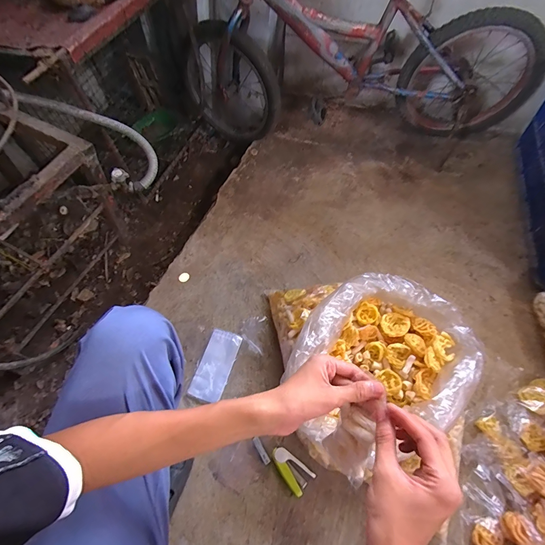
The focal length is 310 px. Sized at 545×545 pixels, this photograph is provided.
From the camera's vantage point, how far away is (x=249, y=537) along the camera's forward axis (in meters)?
0.562

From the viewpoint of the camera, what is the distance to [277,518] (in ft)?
1.880

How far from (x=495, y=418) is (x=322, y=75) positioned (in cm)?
114.2

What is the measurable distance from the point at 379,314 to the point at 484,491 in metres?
0.354

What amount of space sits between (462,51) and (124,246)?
1141 mm

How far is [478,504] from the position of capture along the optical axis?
56.8 cm

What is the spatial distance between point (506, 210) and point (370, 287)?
1.907 ft

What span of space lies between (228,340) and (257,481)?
0.932 feet

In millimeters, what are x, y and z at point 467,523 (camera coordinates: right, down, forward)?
(336, 433, 540)

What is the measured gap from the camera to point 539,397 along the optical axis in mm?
631

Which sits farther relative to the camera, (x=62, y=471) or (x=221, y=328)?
(x=221, y=328)

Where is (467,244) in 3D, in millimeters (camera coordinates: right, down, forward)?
(523, -75, 840)

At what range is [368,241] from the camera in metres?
0.862

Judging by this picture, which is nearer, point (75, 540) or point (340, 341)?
point (75, 540)

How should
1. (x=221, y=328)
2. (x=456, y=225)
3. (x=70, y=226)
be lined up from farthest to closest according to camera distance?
1. (x=70, y=226)
2. (x=456, y=225)
3. (x=221, y=328)

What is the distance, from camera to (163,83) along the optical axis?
3.778ft

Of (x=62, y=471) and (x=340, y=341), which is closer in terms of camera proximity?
(x=62, y=471)

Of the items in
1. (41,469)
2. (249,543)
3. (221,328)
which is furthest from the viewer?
(221,328)

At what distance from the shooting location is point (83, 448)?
315 millimetres

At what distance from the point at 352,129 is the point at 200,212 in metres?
0.607

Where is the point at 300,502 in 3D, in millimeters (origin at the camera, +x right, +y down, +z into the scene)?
(52, 426, 580)

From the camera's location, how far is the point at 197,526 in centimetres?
57.1

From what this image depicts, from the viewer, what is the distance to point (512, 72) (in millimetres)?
908
